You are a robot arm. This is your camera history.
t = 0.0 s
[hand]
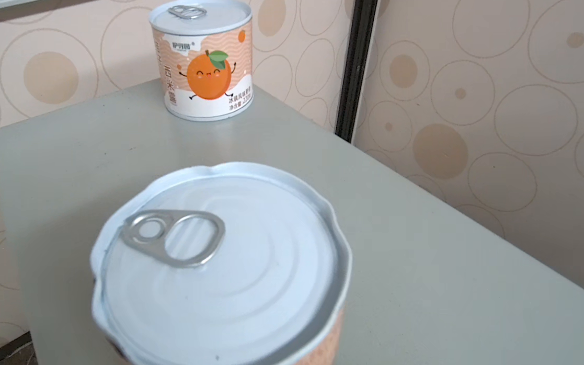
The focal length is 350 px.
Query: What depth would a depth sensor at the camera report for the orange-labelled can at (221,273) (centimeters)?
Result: About 9.4 cm.
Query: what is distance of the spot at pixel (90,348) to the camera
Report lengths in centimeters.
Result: About 13.5 cm.
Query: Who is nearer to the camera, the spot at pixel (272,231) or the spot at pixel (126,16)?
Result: The spot at pixel (272,231).
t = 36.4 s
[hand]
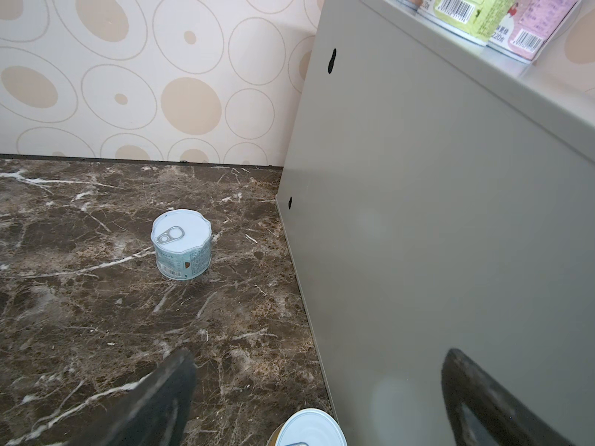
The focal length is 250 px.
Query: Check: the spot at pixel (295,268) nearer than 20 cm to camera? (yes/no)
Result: No.
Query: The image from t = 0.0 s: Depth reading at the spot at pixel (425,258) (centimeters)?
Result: About 18.1 cm.
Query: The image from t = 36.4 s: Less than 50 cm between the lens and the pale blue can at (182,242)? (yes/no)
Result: Yes.
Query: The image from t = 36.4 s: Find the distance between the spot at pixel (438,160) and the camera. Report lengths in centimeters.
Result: About 16.0 cm.
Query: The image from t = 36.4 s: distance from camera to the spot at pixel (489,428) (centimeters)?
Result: About 6.5 cm.
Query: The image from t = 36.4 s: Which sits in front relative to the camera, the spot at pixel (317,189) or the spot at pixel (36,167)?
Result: The spot at pixel (317,189).
